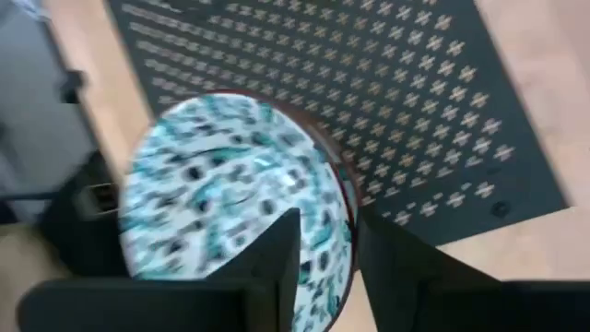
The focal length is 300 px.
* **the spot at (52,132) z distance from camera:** 49.8 cm.
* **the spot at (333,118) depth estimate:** 19.0 cm.
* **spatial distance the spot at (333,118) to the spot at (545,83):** 23.9 cm.
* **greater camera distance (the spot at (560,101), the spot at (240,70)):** The spot at (560,101).
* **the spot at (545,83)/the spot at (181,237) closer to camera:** The spot at (181,237).
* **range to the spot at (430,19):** 16.8 cm.
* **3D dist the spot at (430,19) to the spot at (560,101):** 20.7 cm.
